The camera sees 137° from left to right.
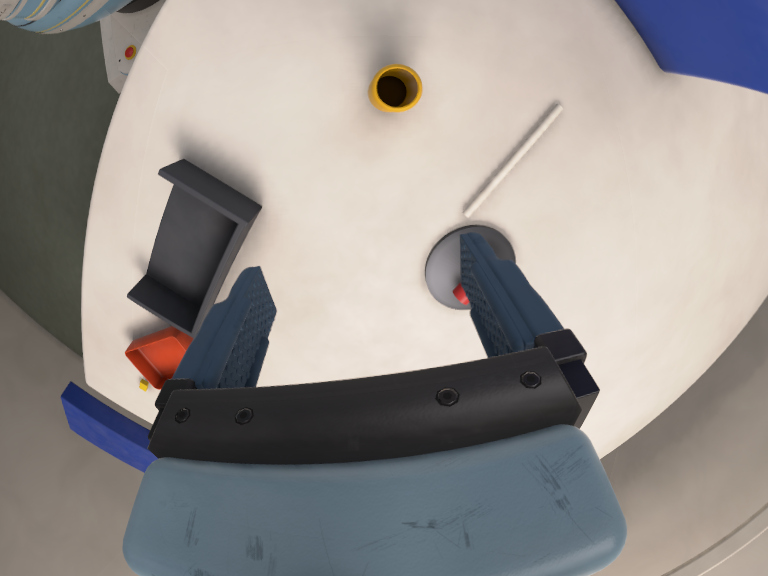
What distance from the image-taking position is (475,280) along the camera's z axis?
0.117m

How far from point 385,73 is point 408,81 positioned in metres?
0.023

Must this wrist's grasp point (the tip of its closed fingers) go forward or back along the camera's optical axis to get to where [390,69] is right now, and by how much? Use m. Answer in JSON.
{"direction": "forward", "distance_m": 0.066}

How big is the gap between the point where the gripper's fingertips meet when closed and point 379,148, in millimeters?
224

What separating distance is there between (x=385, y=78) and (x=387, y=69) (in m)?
0.093

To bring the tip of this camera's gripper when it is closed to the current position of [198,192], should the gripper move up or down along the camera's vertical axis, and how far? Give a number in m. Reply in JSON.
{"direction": "up", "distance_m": 0.092}

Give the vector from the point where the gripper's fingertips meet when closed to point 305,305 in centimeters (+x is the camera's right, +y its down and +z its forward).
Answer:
(-9.7, 3.0, 27.7)

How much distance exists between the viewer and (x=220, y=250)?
0.376 m

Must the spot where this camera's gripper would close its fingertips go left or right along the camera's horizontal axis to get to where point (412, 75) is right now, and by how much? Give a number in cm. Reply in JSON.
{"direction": "right", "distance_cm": 3.3}

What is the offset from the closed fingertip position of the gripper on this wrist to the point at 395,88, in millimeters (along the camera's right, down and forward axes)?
(22, -199, 134)

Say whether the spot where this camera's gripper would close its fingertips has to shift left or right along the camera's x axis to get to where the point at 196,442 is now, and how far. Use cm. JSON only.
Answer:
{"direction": "left", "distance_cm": 3.0}

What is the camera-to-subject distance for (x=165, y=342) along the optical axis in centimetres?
45.4

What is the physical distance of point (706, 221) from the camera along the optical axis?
14.93 inches

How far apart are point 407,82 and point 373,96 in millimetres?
69

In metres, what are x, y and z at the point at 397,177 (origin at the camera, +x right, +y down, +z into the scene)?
(0.015, -0.123, 0.344)

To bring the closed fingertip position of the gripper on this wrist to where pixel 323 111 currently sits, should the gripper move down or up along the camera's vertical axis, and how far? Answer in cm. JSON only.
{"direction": "up", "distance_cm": 17.9}

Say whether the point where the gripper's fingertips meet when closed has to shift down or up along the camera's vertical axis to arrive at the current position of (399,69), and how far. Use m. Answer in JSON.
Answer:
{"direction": "up", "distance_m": 0.170}

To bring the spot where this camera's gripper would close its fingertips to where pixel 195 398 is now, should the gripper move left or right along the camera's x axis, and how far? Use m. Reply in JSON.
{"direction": "left", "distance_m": 0.036}

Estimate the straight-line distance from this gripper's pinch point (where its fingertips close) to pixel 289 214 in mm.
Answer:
243

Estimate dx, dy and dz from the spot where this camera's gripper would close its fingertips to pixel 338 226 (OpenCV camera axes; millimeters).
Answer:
(-43, -66, 219)
